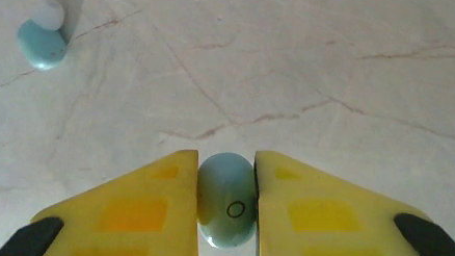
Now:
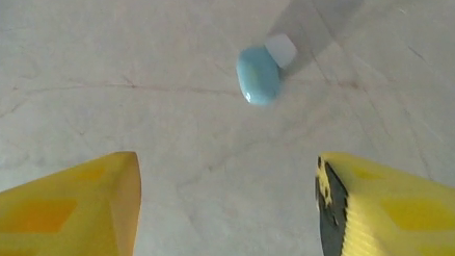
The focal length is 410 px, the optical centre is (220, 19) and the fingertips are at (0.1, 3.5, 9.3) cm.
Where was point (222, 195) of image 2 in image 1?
[74, 156]
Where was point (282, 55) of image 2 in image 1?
[52, 21]
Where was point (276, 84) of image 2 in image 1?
[61, 46]
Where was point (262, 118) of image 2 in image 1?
[70, 78]
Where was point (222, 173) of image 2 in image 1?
[67, 138]
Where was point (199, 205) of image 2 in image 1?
[66, 171]
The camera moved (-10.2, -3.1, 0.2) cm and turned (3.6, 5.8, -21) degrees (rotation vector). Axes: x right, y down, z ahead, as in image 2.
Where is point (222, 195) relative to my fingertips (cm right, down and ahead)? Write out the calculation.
In image 1: (74, 156)
Lens distortion: small
With the camera's turn undone = (74, 156) rotated by (-3.6, -5.8, 21) degrees = (-25, 118)
Disparity in x = -25 − 222 = -247 px
Pixels from centre = -25 − 220 = -245 px
Depth = (focal length × move right − pixels from centre × move ahead) / disparity = (410 × (-10.2) − (-245) × 0.2) / (-247) = (-4182 − (-49)) / (-247) = -4133 / (-247) = 16.7 cm
Right of the camera = (x − centre x) × depth / focal length = (222 − 220) × 16.7 / 410 = 0.1 cm
Down from the camera = (y − centre y) × depth / focal length = (195 − 19) × 16.7 / 410 = 7.2 cm
Offset = (right, down, depth) − fingertips = (0.1, 7.2, 16.7) − (0.1, 3.5, 9.3) = (0.0, 3.7, 7.4) cm
Would the fingertips close on that exact spot? no
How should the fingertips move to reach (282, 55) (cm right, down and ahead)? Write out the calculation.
In image 1: (52, 21)
Lens distortion: small
With the camera's turn undone = (52, 21) rotated by (-3.6, -5.8, 21) degrees = (9, -24)
Disparity in x = 9 − 282 = -273 px
Pixels from centre = 9 − 220 = -211 px
Depth = (focal length × move right − pixels from centre × move ahead) / disparity = (410 × (-10.2) − (-211) × 0.2) / (-273) = (-4182 − (-42.2)) / (-273) = -4139.8 / (-273) = 15.2 cm
Right of the camera = (x − centre x) × depth / focal length = (282 − 220) × 15.2 / 410 = 2.3 cm
Down from the camera = (y − centre y) × depth / focal length = (55 − 19) × 15.2 / 410 = 1.3 cm
Offset = (right, down, depth) − fingertips = (2.3, 1.3, 15.2) − (0.1, 3.5, 9.3) = (2.2, -2.2, 5.9) cm
Would the fingertips close on that exact spot? no
